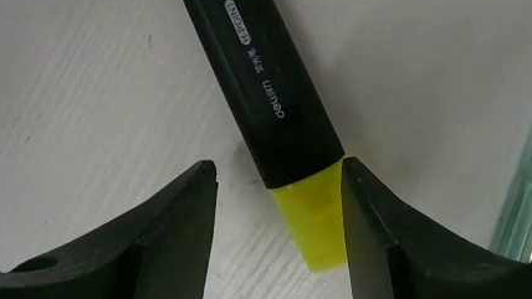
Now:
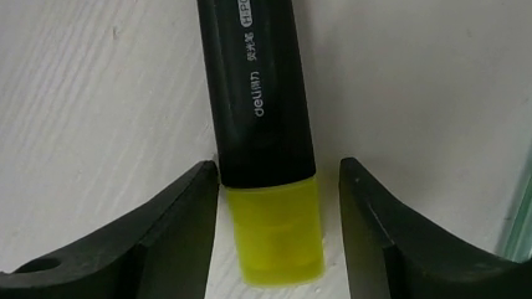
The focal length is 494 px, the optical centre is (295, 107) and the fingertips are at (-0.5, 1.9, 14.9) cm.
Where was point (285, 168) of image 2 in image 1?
[306, 164]
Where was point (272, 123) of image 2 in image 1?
[292, 124]
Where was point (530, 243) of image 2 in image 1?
[520, 242]
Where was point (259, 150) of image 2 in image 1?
[281, 149]
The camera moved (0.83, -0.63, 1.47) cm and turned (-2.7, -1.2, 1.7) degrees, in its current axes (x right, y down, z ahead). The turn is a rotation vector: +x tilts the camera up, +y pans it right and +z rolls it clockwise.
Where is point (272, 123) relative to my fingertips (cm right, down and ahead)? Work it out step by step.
Match in image 1: (292, 124)
Lens distortion: small
With the camera's turn undone = (292, 124) rotated by (2.7, 1.2, -1.7) degrees = (303, 101)
Shift in x = 303 - 272 = 31 px
Pixels from centre = 303 - 295 = 8 px
Depth = (focal length · move right - pixels from centre · move ahead) / shift = (494 · 0.83 - 8 · 1.47) / 31 = (410.02 - 11.76) / 31 = 398.26 / 31 = 12.8 cm
Right of the camera = (x - centre x) · depth / focal length = (272 - 295) · 12.8 / 494 = -0.6 cm
Down from the camera = (y - centre y) · depth / focal length = (123 - 107) · 12.8 / 494 = 0.4 cm
From the fingertips = (right, down, depth) - fingertips = (-0.6, 0.4, 12.8) - (-0.5, 1.9, 14.9) = (-0.1, -1.5, -2.1) cm
Between the fingers? no
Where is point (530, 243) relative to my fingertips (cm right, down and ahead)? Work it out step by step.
Match in image 1: (520, 242)
Lens distortion: small
With the camera's turn undone = (520, 242) rotated by (2.7, 1.2, -1.7) degrees = (534, 212)
Shift in y = 212 - 243 = -31 px
Pixels from centre = 212 - 107 = 105 px
Depth = (focal length · move down - pixels from centre · move ahead) / shift = (494 · (-0.63) - 105 · 1.47) / (-31) = (-311.22 - 154.35) / (-31) = -465.57 / (-31) = 15.0 cm
Right of the camera = (x - centre x) · depth / focal length = (530 - 295) · 15.0 / 494 = 7.1 cm
Down from the camera = (y - centre y) · depth / focal length = (243 - 107) · 15.0 / 494 = 4.1 cm
From the fingertips = (right, down, depth) - fingertips = (7.1, 4.1, 15.0) - (-0.5, 1.9, 14.9) = (7.6, 2.2, 0.1) cm
Between the fingers? no
